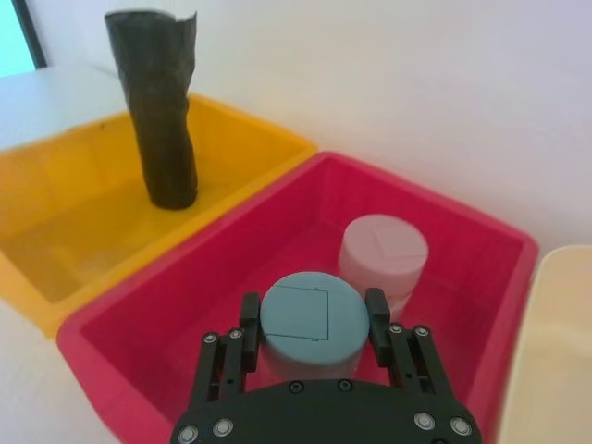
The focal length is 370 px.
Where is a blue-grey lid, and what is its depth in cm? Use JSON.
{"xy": [315, 324], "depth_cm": 15.7}
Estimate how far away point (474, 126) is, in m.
0.309
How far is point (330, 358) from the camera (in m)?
0.148
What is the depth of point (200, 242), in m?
0.224
